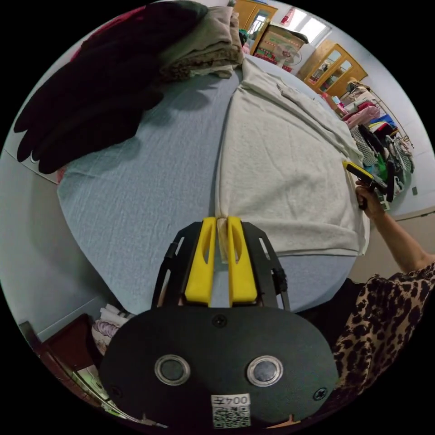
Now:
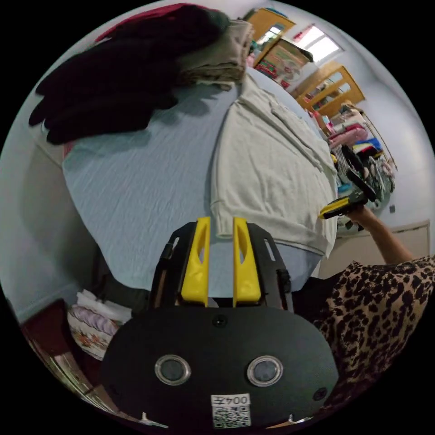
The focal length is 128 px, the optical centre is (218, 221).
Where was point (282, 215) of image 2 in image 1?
[311, 218]
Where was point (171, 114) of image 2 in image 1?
[163, 113]
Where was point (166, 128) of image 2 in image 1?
[159, 130]
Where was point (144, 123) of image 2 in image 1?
[133, 131]
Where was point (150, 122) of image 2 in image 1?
[139, 128]
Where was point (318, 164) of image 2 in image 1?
[343, 148]
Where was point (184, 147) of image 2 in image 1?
[182, 149]
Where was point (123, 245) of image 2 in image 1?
[126, 278]
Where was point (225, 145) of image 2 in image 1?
[234, 139]
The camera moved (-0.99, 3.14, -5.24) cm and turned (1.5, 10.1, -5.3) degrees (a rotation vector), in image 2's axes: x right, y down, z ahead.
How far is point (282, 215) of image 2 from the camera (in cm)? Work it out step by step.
Same point in image 1: (311, 218)
Lens distortion: too large to triangulate
Depth ≈ 28.7 cm
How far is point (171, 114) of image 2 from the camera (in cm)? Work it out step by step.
Same point in image 1: (163, 113)
Lens distortion: too large to triangulate
Depth ≈ 21.6 cm
